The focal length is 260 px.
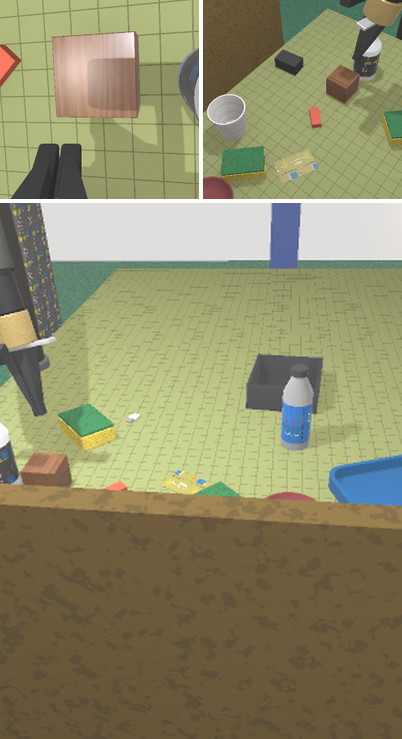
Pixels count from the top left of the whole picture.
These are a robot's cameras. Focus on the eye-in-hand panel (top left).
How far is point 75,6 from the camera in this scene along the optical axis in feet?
0.768

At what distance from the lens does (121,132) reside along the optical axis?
24.8 centimetres

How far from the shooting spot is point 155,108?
0.238m

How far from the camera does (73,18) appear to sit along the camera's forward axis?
0.236 metres

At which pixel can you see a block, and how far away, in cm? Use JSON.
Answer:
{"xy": [96, 75], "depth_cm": 18.2}

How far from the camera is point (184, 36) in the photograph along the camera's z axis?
0.730 feet

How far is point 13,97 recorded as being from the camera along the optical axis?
262mm

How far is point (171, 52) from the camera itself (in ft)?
0.744

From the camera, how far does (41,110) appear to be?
259mm
